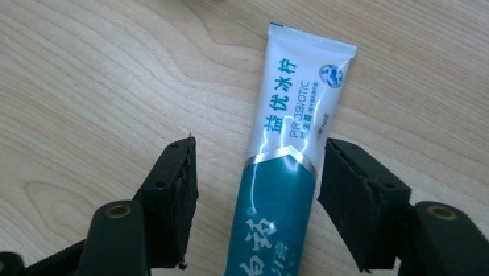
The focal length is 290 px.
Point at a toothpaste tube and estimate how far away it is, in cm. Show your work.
Location: (309, 58)
Edges: (246, 161), (316, 174)
Size in the image = √((316 − 246)² + (174 − 161)²) = 71 px
True size ≈ 3.2 cm
Distance from the camera = focal length × true size ÷ size in the image = 290 × 3.2 ÷ 71 = 13.1 cm
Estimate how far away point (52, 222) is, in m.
0.15
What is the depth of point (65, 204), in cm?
14.8
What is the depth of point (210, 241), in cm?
14.0
